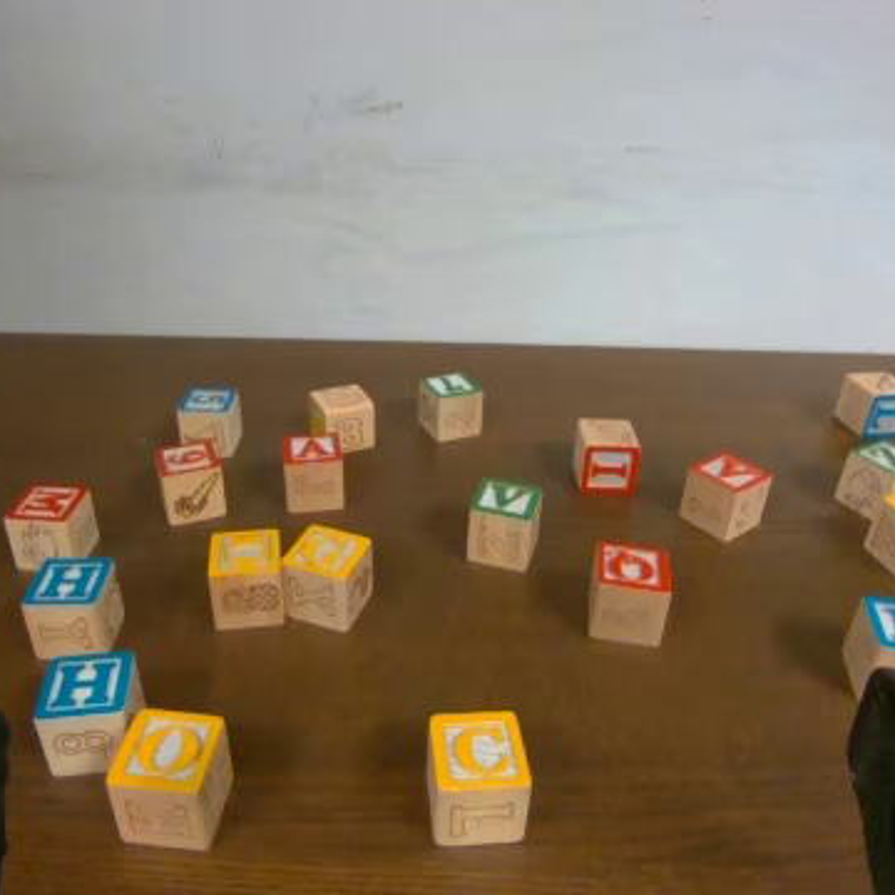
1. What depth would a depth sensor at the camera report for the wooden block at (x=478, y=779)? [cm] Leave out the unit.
25.5
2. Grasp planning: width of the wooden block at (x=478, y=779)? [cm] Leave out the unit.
3.2
